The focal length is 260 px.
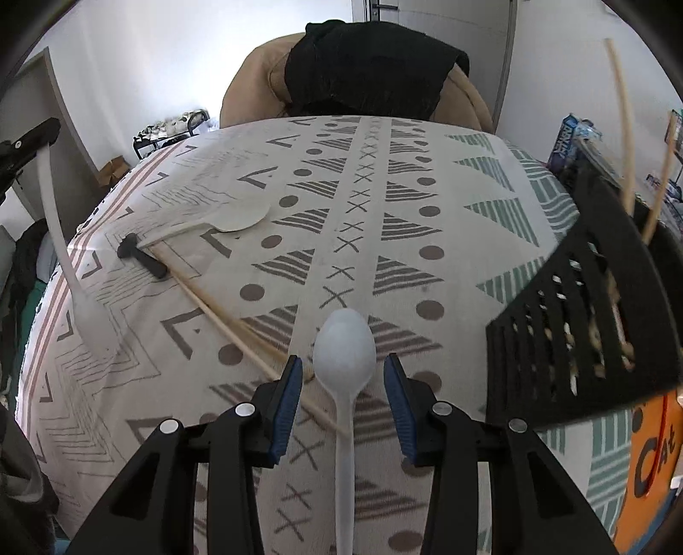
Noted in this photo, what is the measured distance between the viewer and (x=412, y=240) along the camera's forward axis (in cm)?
19.2

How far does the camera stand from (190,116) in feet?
3.896

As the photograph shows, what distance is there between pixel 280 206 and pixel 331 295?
10.4cm

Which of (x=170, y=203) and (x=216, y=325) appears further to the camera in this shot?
(x=170, y=203)

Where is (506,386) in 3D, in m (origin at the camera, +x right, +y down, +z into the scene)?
(0.087, 0.049, 0.112)

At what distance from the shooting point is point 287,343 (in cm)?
15.5

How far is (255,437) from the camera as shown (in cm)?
6.7

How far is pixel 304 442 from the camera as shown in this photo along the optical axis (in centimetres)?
12.5

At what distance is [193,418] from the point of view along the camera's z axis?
13.2 cm

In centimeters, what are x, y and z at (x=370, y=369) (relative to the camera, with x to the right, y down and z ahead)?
(1.6, 4.0, 13.4)

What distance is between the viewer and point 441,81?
30.1 centimetres

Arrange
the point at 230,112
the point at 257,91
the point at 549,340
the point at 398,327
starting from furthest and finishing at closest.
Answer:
the point at 230,112
the point at 257,91
the point at 398,327
the point at 549,340

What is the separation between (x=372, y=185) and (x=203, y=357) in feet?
0.666

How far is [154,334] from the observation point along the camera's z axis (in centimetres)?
16.3

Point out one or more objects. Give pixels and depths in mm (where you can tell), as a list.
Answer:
- black slotted basket (568,325)
- white plastic spoon (345,354): 131 mm
- white plastic ladle (57,238)
- patterned tablecloth (384,179): 234 mm
- flat pale rice paddle (239,214): 216 mm

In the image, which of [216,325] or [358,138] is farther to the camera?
[358,138]

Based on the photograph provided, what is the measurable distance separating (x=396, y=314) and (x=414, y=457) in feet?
0.342

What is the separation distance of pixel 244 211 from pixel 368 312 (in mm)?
144
